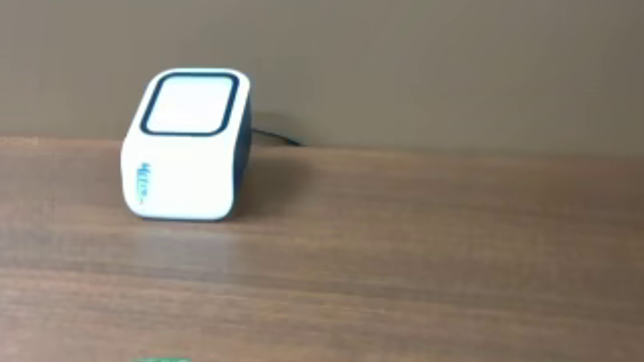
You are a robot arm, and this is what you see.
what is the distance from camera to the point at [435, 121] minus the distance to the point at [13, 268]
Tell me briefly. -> Close to 157 mm.
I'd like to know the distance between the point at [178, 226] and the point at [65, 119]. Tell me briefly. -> roughly 241 mm
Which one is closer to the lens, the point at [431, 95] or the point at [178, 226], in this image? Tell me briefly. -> The point at [178, 226], I think.
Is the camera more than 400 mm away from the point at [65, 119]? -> yes
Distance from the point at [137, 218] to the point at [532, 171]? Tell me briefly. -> Roughly 344 mm.
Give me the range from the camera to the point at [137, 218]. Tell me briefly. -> It's roughly 524 mm from the lens.
